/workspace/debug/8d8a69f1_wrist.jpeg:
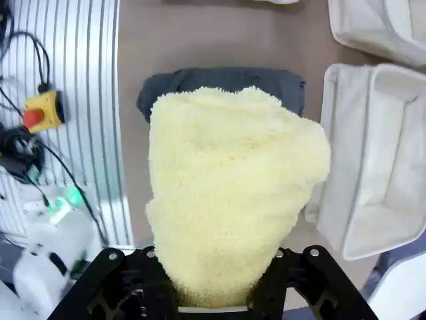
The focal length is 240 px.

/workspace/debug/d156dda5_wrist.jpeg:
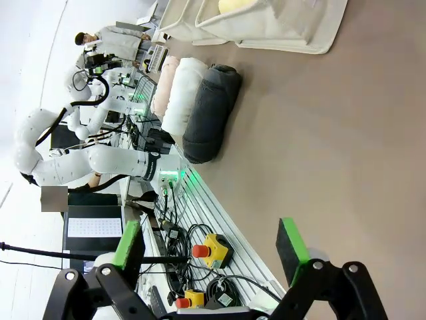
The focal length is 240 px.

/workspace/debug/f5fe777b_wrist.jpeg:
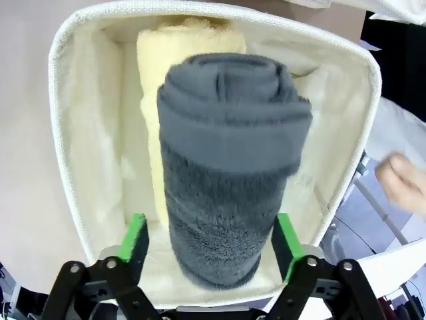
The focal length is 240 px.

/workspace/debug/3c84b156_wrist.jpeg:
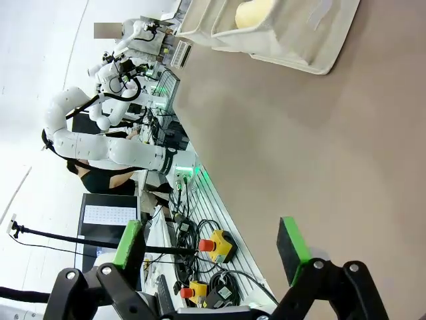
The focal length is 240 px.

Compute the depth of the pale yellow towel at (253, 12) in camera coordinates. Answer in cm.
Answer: roughly 40.7 centimeters
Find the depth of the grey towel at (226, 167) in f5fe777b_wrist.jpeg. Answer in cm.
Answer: roughly 10.8 centimeters
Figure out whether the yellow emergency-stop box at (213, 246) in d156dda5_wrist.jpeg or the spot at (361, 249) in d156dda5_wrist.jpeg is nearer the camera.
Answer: the spot at (361, 249) in d156dda5_wrist.jpeg
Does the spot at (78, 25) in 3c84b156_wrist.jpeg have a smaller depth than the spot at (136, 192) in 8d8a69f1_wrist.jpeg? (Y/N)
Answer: N
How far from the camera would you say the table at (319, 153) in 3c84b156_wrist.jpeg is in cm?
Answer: roughly 31.8 centimeters
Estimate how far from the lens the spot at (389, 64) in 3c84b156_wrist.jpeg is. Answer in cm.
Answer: roughly 22.4 centimeters
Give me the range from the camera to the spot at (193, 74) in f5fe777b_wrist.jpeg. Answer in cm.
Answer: roughly 9.8 centimeters
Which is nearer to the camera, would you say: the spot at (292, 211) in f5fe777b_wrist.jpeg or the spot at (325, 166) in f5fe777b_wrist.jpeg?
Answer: the spot at (325, 166) in f5fe777b_wrist.jpeg
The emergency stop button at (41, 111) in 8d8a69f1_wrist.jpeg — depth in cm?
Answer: roughly 38.6 centimeters
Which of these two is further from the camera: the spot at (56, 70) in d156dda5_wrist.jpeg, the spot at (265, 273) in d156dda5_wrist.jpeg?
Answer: the spot at (56, 70) in d156dda5_wrist.jpeg
